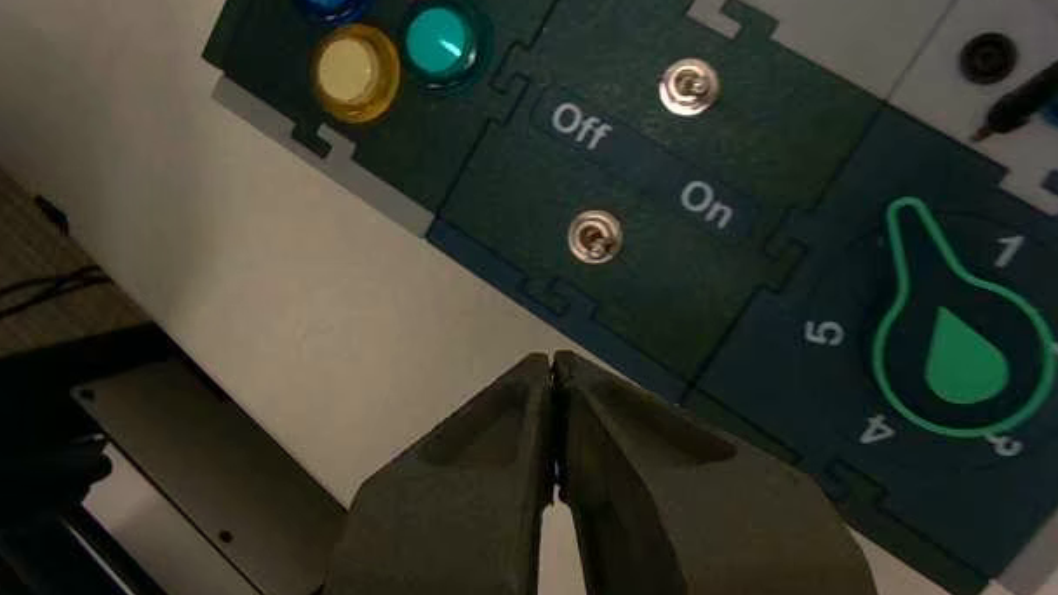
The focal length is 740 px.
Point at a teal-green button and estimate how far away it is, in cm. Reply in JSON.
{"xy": [441, 40], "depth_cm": 23.3}
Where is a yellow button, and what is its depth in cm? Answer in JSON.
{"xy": [354, 68], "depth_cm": 24.3}
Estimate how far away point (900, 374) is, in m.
0.20
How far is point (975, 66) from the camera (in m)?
0.20
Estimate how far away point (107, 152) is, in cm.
38.4
